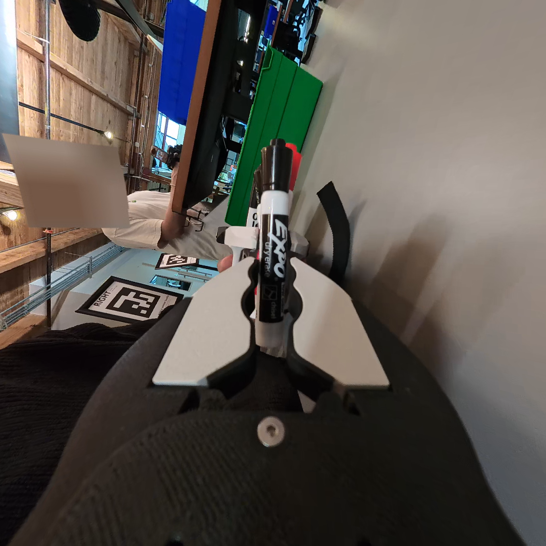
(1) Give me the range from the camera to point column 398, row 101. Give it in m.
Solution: Point column 398, row 101 sits about 0.178 m away.
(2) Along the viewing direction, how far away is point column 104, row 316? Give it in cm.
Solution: I'd say 80.9 cm.
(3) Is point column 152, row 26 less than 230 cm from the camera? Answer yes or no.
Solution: Yes.
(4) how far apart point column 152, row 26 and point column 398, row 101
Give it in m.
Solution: The distance is about 2.007 m.
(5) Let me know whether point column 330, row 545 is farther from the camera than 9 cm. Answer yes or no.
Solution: No.
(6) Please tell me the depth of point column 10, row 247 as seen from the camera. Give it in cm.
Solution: Its depth is about 312.1 cm.
